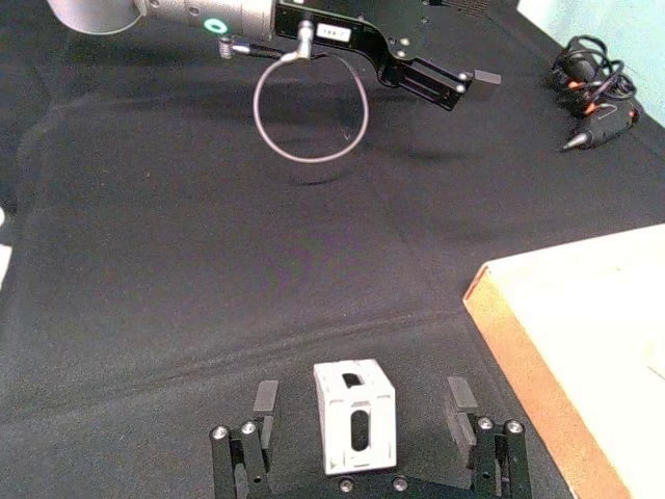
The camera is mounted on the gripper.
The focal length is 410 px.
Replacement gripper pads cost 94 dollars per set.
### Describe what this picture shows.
A gripper's open fingers are on either side of a small white slotted block on a black cloth, with another robot arm, a glue gun and a pale box-like object also in view.

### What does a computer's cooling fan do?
It moves air to carry heat away from the parts inside.

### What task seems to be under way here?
Picking up a white slotted block

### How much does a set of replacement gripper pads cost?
94 dollars

### Is pixel (410, 225) at a shallower depth than pixel (33, 450)?
no

